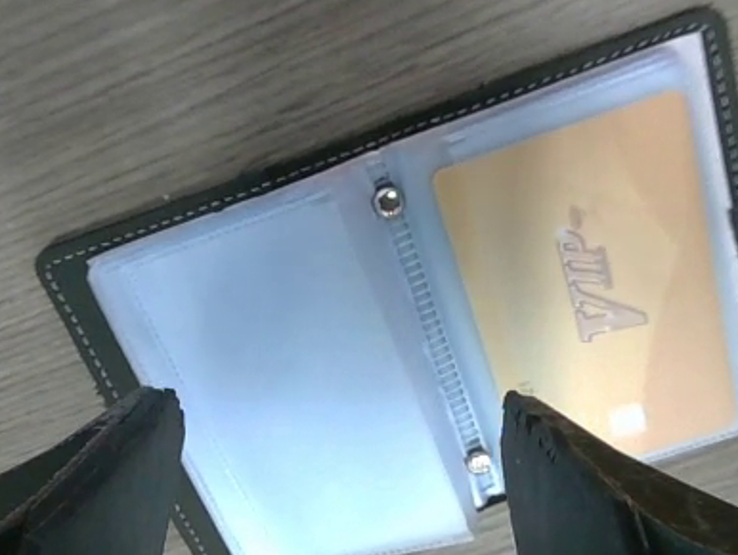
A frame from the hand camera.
Could you tell me the width of the yellow card at pixel (576,224)? (Unit: metres)
0.054
Distance from the card holder at pixel (329,307) to the yellow card at pixel (576,224)? (Unit: metres)
0.057
